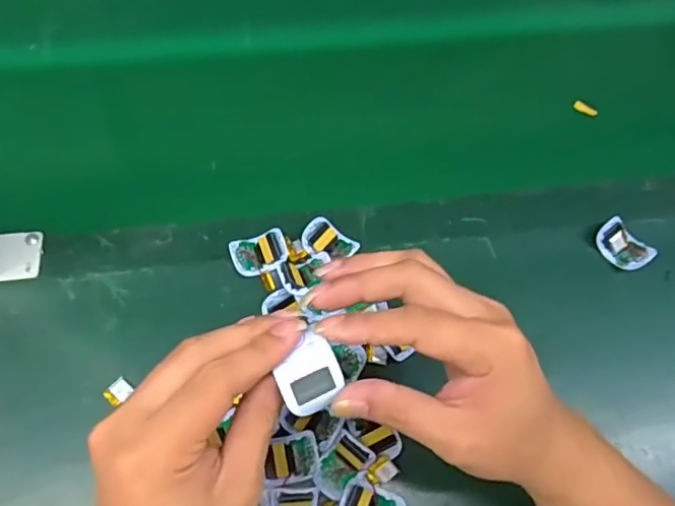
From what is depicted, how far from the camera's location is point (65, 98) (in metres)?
0.584

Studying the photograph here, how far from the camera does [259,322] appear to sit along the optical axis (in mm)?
284

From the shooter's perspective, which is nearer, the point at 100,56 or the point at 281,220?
the point at 281,220

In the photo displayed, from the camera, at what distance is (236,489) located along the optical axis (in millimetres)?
258

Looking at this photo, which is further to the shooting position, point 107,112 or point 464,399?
point 107,112

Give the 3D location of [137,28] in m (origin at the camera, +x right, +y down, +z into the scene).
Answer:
(-0.220, -0.247, 0.620)

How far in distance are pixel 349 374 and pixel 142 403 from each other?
19.6cm

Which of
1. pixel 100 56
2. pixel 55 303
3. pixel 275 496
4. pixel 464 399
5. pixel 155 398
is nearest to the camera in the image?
pixel 155 398

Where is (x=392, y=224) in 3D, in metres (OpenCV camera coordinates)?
(0.046, -0.025, 0.479)

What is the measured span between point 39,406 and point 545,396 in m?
0.336

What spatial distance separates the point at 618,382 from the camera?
1.440 ft

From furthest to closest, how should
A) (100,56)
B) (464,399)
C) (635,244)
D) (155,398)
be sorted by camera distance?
(100,56) → (635,244) → (464,399) → (155,398)

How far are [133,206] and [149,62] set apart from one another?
0.538ft

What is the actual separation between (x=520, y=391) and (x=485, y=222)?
0.737ft

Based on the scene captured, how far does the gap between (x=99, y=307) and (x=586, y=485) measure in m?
0.346

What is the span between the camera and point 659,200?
50.2 centimetres

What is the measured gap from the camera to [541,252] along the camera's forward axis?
47.1 centimetres

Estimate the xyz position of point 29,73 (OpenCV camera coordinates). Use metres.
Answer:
(-0.303, -0.177, 0.554)

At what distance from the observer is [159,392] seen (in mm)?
255

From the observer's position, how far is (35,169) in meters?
0.576

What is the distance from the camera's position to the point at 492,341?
0.275 meters

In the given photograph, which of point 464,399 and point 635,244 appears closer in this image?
point 464,399

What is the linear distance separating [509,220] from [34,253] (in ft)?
1.255
